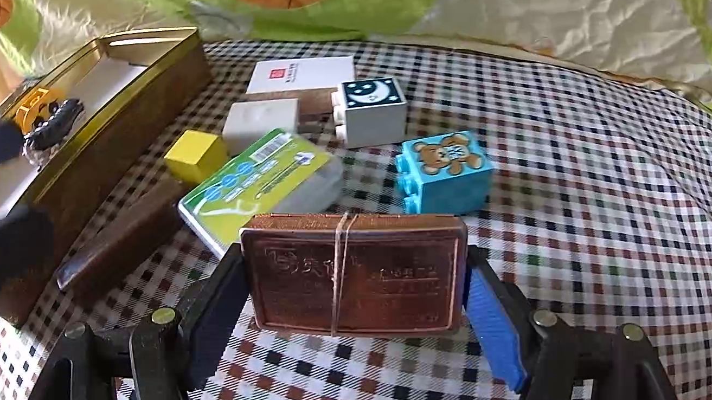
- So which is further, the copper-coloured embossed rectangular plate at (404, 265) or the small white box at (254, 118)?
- The small white box is the more distant one.
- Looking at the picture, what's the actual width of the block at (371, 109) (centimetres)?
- Best guess: 4.5 centimetres.
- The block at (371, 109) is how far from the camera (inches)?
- About 7.6 inches.
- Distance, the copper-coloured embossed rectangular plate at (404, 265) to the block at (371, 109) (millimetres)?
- Around 113 millimetres, point to point.
